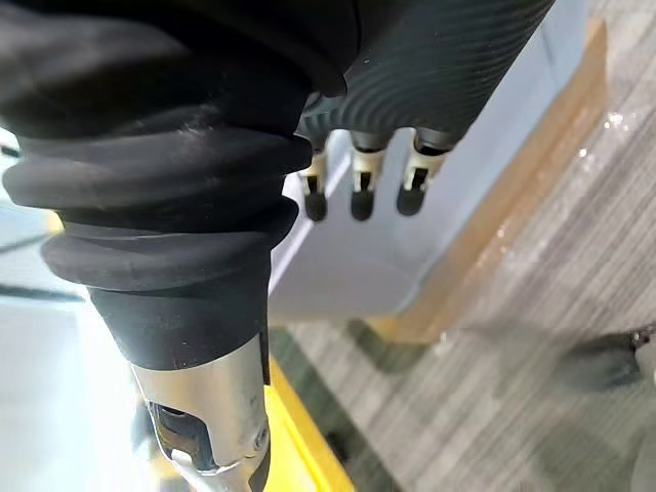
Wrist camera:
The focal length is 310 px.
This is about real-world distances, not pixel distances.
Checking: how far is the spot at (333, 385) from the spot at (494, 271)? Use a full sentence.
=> The 3D distance between the spot at (333, 385) and the spot at (494, 271) comes to 43.0 centimeters.
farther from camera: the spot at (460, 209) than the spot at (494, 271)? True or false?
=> false
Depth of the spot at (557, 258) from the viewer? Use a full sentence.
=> Relative to the camera, the spot at (557, 258) sits at a depth of 50.4 centimeters.
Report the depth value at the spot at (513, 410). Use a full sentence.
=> From where the picture was taken, the spot at (513, 410) is about 50.8 centimeters away.
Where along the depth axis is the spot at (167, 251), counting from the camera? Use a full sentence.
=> The spot at (167, 251) appears at a camera distance of 5.1 centimeters.
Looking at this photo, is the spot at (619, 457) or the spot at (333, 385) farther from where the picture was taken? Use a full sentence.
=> Out of the spot at (619, 457) and the spot at (333, 385), the one further from the camera is the spot at (333, 385).
